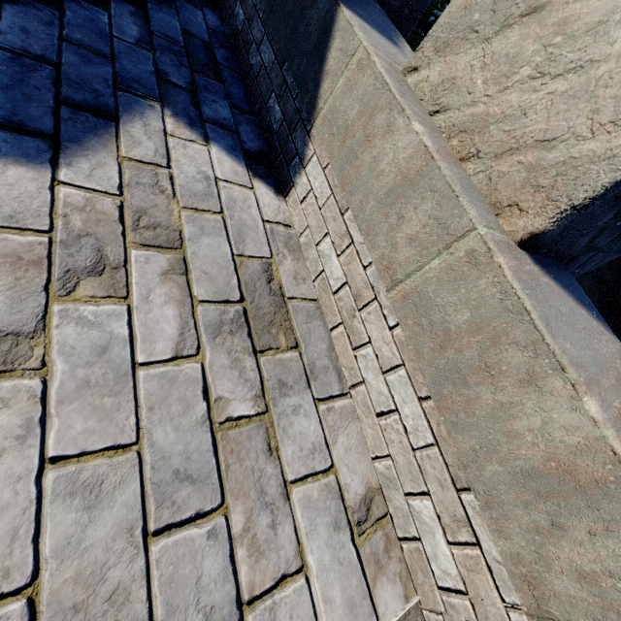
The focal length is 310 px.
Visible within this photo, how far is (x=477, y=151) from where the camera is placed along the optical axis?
4.98 feet

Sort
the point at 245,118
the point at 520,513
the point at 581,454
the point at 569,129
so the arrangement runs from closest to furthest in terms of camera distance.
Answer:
1. the point at 581,454
2. the point at 520,513
3. the point at 569,129
4. the point at 245,118

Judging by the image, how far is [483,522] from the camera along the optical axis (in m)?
1.24

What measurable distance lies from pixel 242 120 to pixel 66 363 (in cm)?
236

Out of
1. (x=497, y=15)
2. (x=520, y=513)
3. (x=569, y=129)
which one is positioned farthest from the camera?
(x=497, y=15)

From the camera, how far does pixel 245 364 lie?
158cm

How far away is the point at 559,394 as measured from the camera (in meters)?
1.03

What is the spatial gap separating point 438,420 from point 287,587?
0.91m

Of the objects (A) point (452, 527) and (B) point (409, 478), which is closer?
(A) point (452, 527)

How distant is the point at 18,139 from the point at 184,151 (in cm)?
84

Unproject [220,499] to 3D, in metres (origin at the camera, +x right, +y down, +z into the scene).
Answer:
(-0.36, 0.75, 1.24)

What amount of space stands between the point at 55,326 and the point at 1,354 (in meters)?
0.18

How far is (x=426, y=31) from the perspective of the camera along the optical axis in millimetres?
7918

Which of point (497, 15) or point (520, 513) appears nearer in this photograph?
point (520, 513)

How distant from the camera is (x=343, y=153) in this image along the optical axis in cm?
188

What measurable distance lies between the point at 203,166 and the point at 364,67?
3.79 feet

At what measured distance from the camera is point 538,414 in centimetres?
108

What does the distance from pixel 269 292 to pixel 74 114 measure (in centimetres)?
148

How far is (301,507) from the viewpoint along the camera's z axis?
138cm

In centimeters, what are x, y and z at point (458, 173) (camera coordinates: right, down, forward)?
(70, -65, 146)

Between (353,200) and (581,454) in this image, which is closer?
(581,454)

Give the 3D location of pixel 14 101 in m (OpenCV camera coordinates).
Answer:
(-1.51, -1.06, 1.58)

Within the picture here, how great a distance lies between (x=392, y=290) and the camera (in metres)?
1.59
